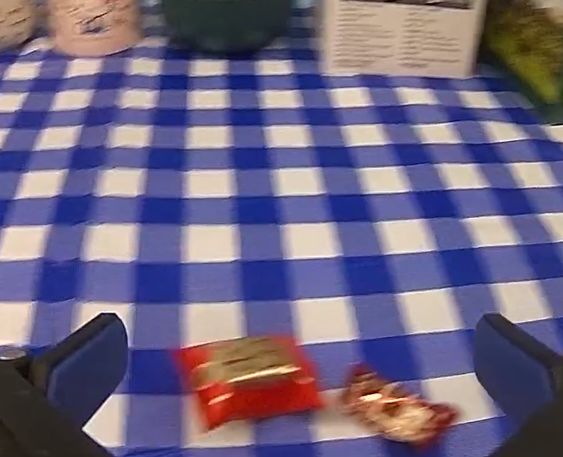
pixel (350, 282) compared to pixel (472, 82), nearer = Pixel (350, 282)
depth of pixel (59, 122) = 42 centimetres
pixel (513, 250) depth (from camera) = 34 centimetres
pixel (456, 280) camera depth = 33 centimetres
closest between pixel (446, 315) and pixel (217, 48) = Pixel (446, 315)
